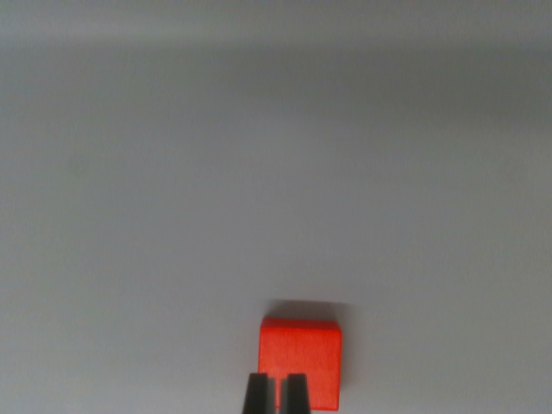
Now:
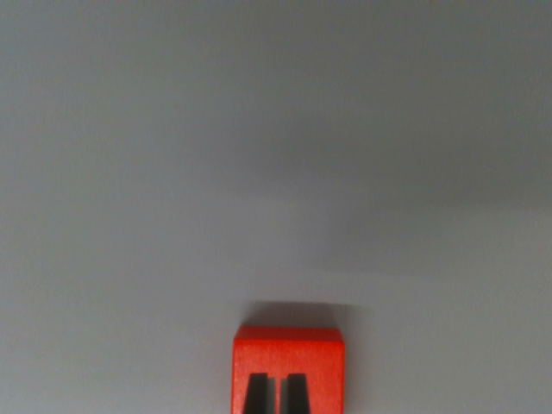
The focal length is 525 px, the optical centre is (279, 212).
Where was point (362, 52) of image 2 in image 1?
[359, 115]
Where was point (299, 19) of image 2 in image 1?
[313, 89]
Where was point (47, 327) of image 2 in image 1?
[119, 315]
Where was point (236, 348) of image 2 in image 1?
[262, 333]
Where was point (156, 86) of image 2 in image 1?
[205, 137]
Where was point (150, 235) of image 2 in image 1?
[197, 248]
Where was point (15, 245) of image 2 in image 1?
[97, 253]
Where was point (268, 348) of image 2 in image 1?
[285, 334]
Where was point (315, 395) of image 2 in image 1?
[319, 369]
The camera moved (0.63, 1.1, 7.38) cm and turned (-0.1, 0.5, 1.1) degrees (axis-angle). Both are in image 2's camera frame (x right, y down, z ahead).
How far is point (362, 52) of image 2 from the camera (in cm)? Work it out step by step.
In image 1: (359, 115)
Lens distortion: small
With the camera's turn undone = (359, 115) rotated by (0.1, -0.5, -1.1) degrees = (352, 113)
Shift in y = 113 - 52 = 61 px
Pixels from centre = 113 - 212 = -99 px
Depth = (focal length · move down - pixels from centre · move ahead) / shift = (525 · 1.1 - (-99) · 7.38) / 61 = (577.5 - (-730.62)) / 61 = 1308.12 / 61 = 21.4 cm
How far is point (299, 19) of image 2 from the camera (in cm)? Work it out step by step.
In image 1: (313, 89)
Lens distortion: small
With the camera's turn undone = (313, 89) rotated by (0.1, -0.5, -1.1) degrees = (306, 88)
Shift in y = 88 - 19 = 69 px
Pixels from centre = 88 - 212 = -124 px
Depth = (focal length · move down - pixels from centre · move ahead) / shift = (525 · 1.1 - (-124) · 7.38) / 69 = (577.5 - (-915.12)) / 69 = 1492.62 / 69 = 21.6 cm
